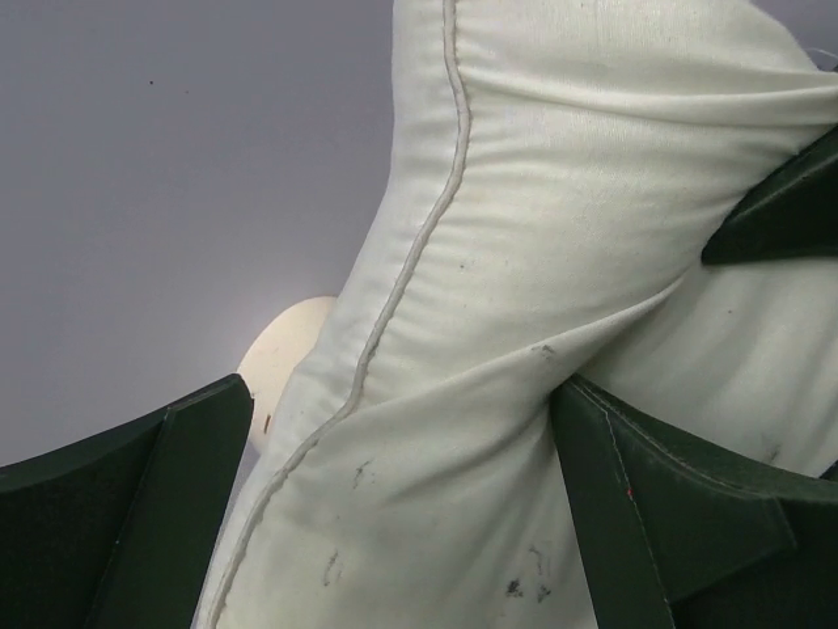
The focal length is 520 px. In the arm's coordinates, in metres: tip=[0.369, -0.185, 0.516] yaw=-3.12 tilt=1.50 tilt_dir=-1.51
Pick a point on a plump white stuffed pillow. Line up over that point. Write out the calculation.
Plump white stuffed pillow: pixel (580, 138)
Where the gripper would land: (399, 385)
Offset right in the image ~ 0.068 m
Offset up in the image ~ 0.027 m
Image right, in the arm's axes = (cos(yaw), sin(yaw)) = (cos(-3.12), sin(-3.12)) = (-1.000, -0.022)
Image up, in the arm's axes = (-sin(yaw), cos(yaw)) = (0.022, -1.000)
Move = offset right * image right + offset up * image up = 0.068 * (-1.000, -0.022) + 0.027 * (0.022, -1.000) = (-0.067, -0.028) m
Goal = tip + move = (0.369, -0.185) + (-0.067, -0.028) = (0.302, -0.213) m
Length of the move = sqrt((-0.067)**2 + (-0.028)**2) = 0.073 m
Lined up before the move (within 0.02 m)? 0.073 >= 0.02, so no
